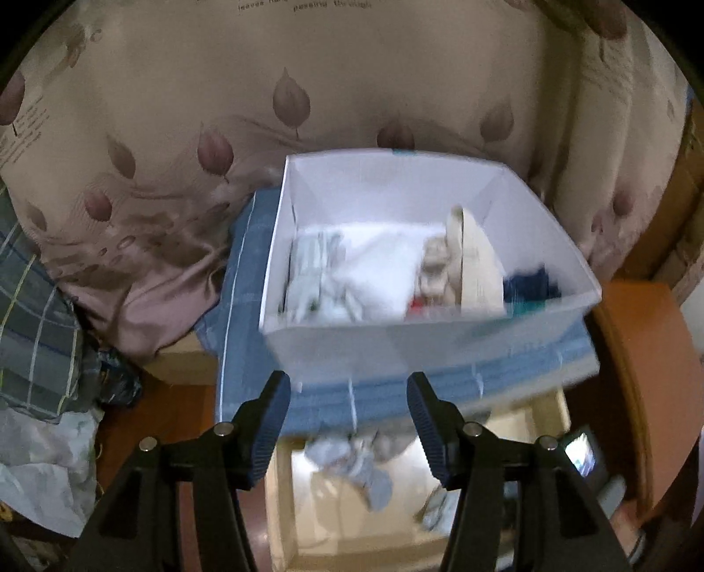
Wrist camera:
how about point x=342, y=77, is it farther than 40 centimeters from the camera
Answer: no
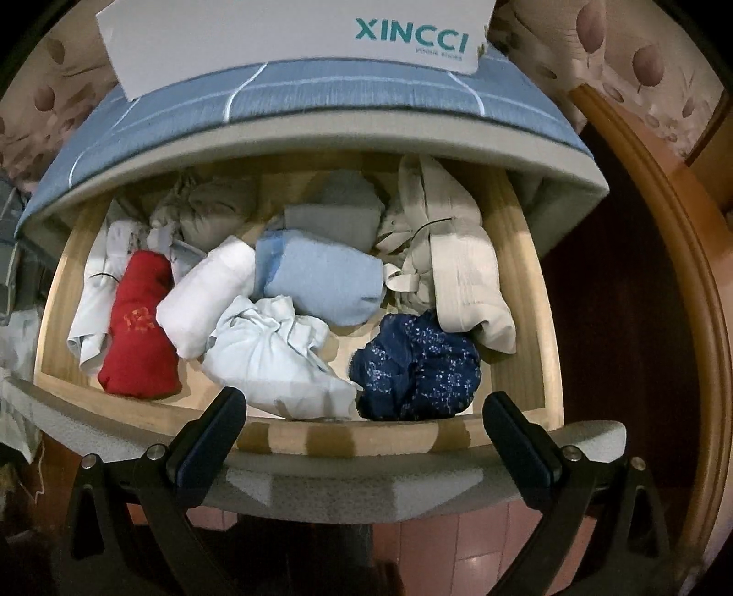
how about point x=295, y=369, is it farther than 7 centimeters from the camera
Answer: yes
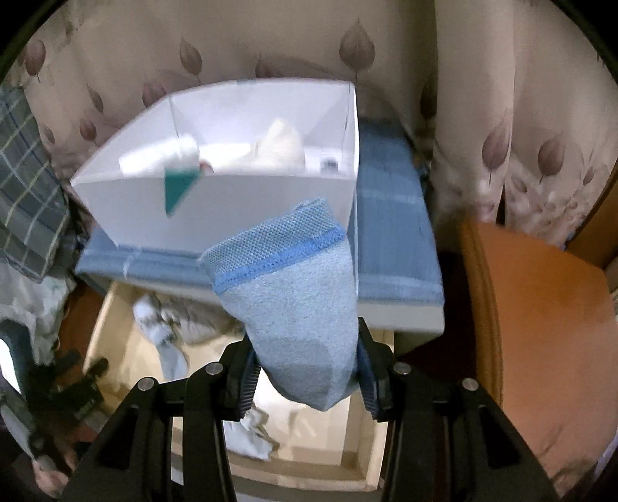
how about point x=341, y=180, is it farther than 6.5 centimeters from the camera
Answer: yes
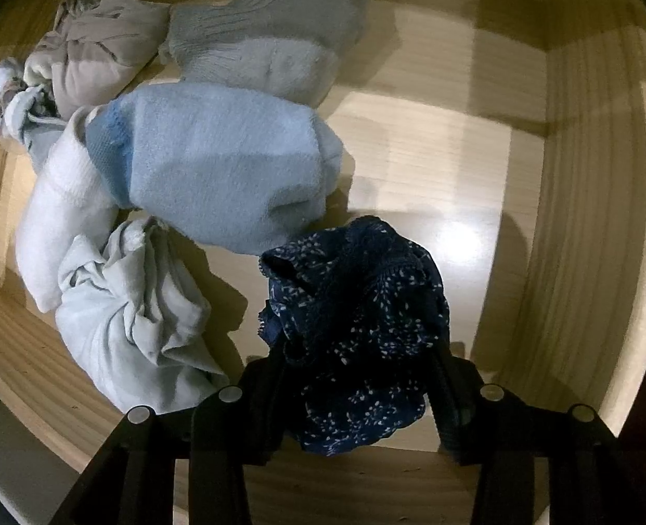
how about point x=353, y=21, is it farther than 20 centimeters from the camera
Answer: no
